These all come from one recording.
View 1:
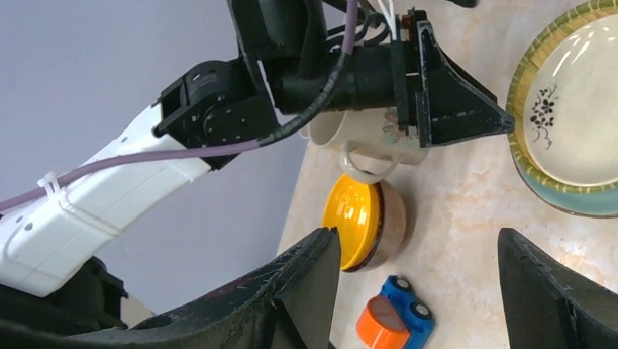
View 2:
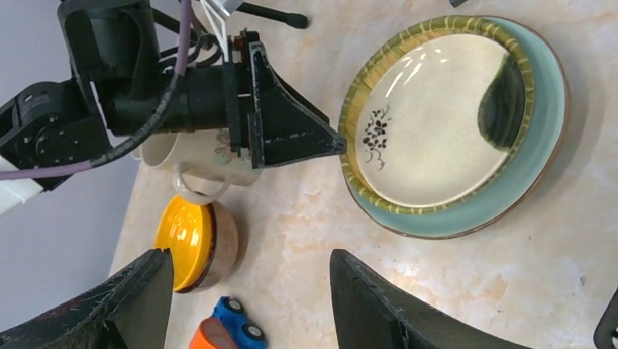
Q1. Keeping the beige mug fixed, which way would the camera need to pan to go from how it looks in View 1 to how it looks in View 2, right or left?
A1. right

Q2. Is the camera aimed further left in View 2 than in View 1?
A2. no

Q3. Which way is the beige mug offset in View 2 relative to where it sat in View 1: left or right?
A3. left

